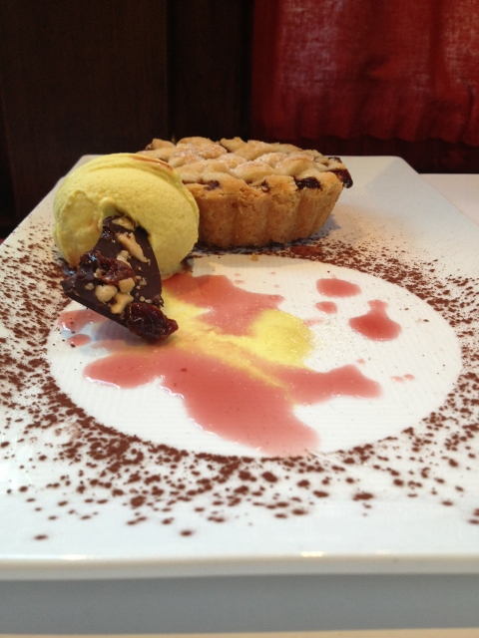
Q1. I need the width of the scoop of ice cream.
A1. 6.1cm

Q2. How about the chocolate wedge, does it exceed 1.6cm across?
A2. Yep

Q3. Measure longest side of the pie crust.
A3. 9.4cm

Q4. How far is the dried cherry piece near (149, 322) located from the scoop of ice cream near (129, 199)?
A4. 6.1cm

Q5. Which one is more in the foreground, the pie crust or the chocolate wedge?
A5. The chocolate wedge

